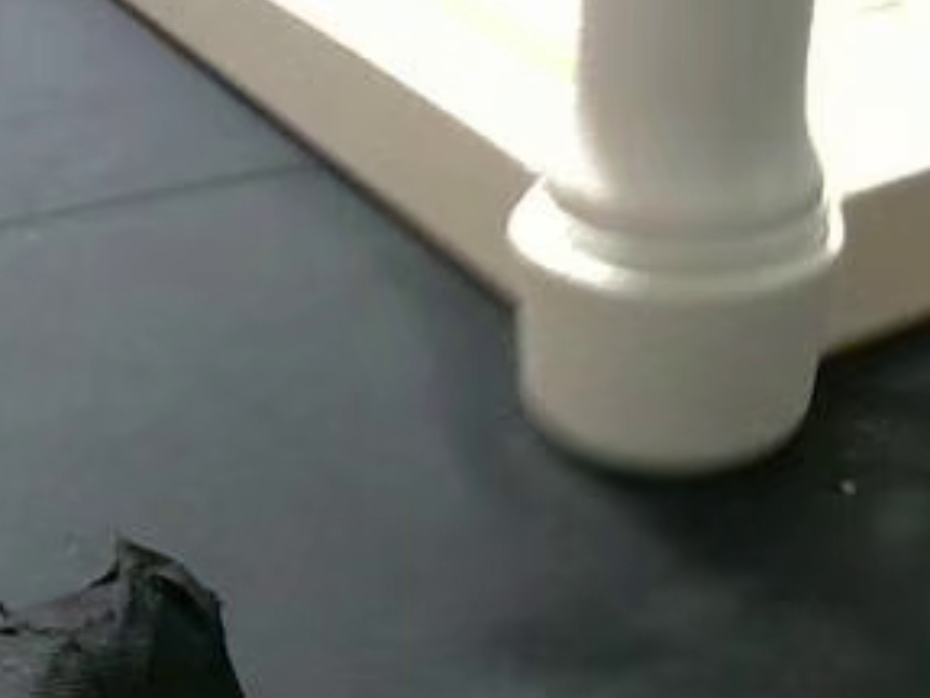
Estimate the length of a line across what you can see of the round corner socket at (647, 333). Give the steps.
True span ≈ 4.7 cm
Endpoints: (517, 323), (823, 347)
Apparent span = sqrt((823 - 517)^2 + (347 - 323)^2) = 307 px
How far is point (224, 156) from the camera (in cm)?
31.9
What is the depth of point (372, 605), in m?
0.179
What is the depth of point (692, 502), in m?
0.199
